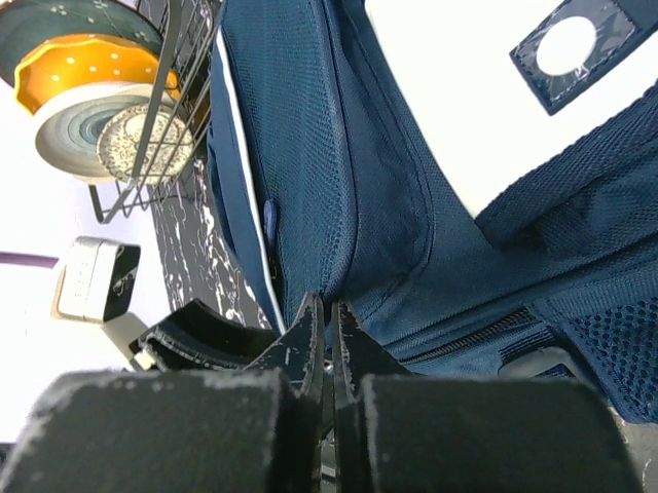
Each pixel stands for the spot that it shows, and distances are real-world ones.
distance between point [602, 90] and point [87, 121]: 0.526 metres
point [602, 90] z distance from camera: 0.147 metres
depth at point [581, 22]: 0.151 metres
